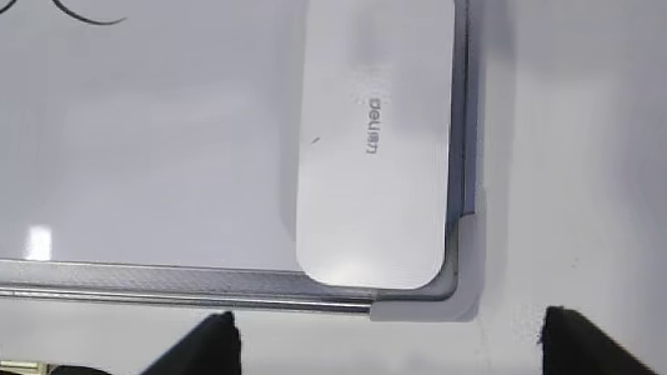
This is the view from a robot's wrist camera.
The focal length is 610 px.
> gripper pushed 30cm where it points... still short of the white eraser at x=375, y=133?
no
